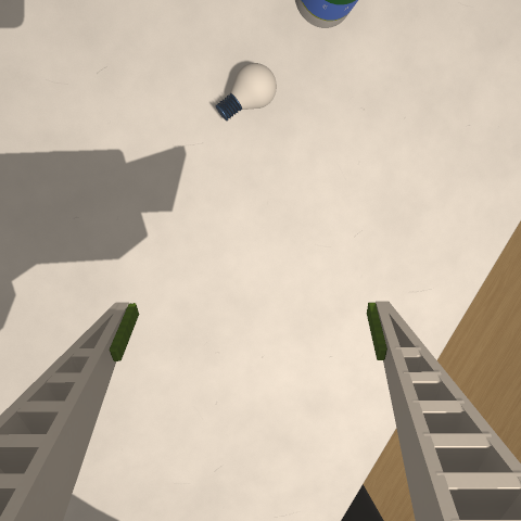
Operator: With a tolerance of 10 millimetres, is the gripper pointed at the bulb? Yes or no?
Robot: No
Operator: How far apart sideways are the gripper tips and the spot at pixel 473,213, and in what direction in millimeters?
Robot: 208 millimetres to the right
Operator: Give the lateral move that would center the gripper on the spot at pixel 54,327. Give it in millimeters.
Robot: 196 millimetres to the left
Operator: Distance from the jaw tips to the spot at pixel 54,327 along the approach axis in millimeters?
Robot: 167 millimetres
